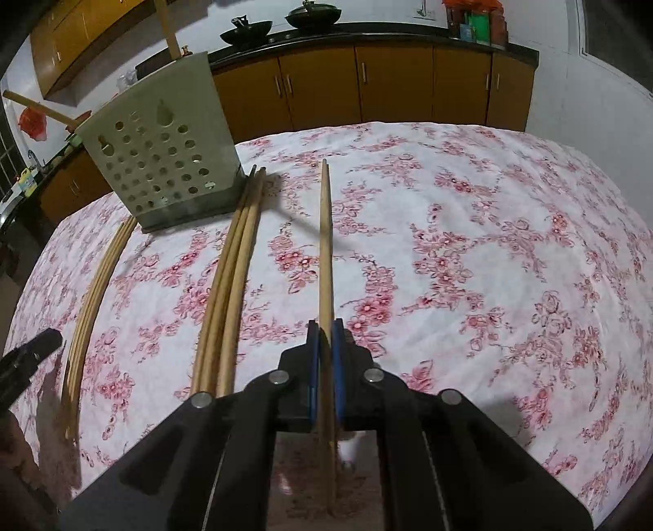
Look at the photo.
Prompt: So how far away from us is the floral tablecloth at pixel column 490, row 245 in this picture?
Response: 15.3 centimeters.

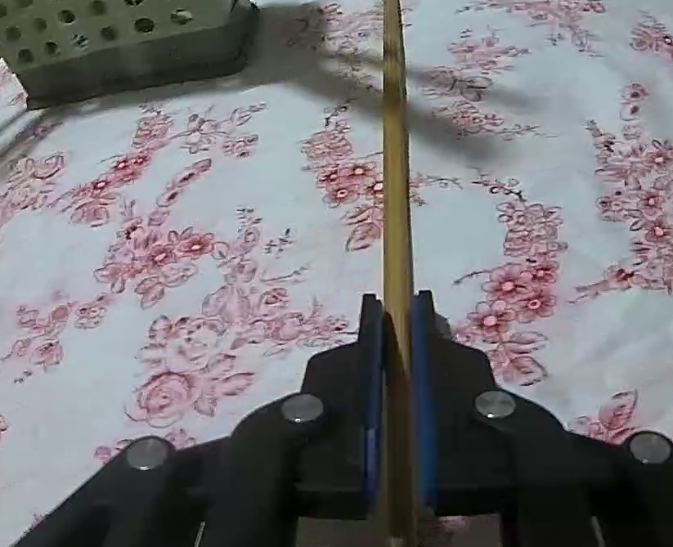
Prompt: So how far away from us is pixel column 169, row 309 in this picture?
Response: 14.9 centimeters.

